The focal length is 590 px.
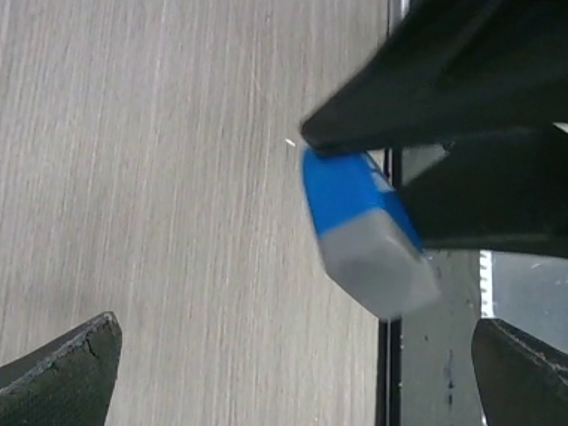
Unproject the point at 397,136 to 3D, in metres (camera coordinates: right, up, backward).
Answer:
(0.031, 0.020, -0.158)

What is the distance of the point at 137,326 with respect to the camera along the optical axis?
326mm

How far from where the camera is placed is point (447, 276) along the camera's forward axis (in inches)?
19.92

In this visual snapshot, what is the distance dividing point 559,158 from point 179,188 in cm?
23.0

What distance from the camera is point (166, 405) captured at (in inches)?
12.86

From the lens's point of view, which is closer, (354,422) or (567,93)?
(567,93)

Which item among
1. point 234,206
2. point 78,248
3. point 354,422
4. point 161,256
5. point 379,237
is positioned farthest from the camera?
point 354,422

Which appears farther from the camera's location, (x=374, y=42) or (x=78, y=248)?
(x=374, y=42)

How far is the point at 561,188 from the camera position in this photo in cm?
18.1

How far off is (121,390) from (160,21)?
0.22 m

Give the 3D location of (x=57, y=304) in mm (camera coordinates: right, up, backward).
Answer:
(-116, -47, -302)

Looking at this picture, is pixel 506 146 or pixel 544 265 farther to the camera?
pixel 544 265

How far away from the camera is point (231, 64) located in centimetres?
40.5

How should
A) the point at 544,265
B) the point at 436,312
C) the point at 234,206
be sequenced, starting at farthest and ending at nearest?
the point at 544,265 > the point at 436,312 > the point at 234,206

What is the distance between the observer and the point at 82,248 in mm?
316

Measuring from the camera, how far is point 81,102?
1.092 ft

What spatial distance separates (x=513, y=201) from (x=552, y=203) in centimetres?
1.2

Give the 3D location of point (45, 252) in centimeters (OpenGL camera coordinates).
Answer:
(-12.2, -2.0, -30.4)

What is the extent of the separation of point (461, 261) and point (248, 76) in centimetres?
25.5

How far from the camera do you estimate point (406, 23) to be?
0.17 metres

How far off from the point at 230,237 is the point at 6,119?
0.14m

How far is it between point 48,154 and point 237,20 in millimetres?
170

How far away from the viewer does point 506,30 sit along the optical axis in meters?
0.15
